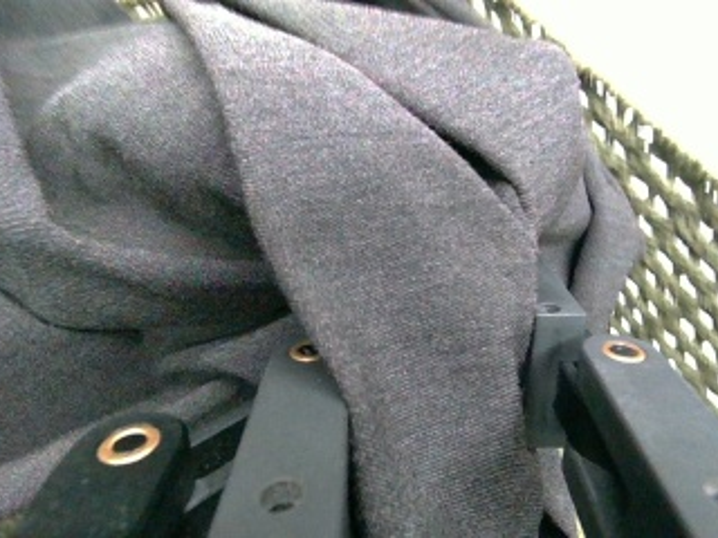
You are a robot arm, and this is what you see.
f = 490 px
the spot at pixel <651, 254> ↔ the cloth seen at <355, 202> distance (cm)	15.5
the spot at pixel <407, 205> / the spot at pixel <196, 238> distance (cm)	4.4
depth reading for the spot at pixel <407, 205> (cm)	7.5
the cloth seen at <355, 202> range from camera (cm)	7.5
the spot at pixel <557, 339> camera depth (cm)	7.9
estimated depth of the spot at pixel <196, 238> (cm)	9.6
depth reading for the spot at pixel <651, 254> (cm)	18.0
